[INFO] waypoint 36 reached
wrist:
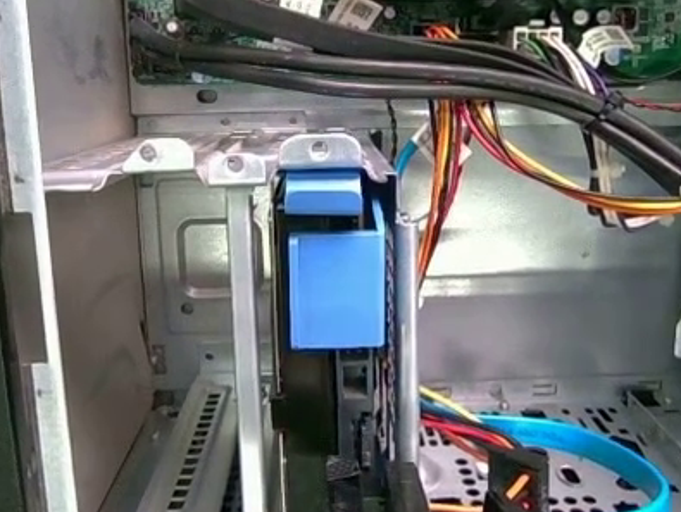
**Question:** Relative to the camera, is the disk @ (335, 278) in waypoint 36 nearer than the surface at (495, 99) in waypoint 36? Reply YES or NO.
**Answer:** YES

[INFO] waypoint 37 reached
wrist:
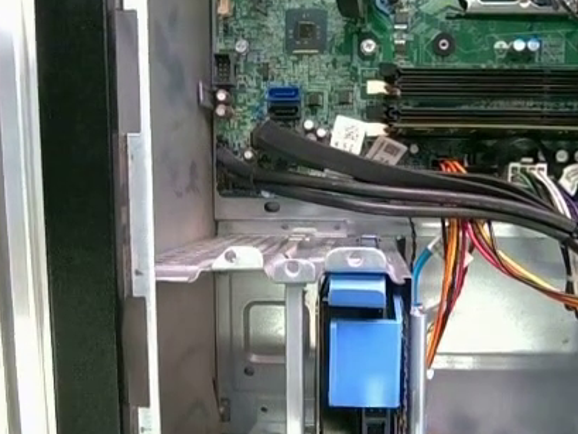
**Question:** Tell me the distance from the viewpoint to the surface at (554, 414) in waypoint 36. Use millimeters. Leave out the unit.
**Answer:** 316

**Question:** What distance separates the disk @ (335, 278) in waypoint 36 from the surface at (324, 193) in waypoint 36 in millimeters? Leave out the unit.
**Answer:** 20

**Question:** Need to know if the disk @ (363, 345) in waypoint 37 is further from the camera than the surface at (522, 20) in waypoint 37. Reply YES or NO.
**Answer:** NO

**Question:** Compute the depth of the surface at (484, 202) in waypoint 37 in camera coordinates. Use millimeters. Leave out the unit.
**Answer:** 227

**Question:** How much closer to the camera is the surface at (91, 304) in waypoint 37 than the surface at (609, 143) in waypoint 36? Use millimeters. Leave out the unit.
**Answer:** 73

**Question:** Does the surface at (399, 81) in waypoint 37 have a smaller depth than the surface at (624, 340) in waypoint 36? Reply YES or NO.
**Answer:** YES

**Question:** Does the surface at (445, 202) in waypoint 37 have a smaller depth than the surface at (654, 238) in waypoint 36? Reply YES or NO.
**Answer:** YES

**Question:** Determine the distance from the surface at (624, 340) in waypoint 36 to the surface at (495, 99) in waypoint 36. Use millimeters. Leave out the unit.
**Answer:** 162

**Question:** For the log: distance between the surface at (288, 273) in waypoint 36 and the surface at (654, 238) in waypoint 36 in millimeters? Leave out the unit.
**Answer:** 226

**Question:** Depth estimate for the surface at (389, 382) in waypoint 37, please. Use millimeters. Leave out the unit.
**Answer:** 161

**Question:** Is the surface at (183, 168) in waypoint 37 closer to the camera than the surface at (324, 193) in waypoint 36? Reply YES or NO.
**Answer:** NO

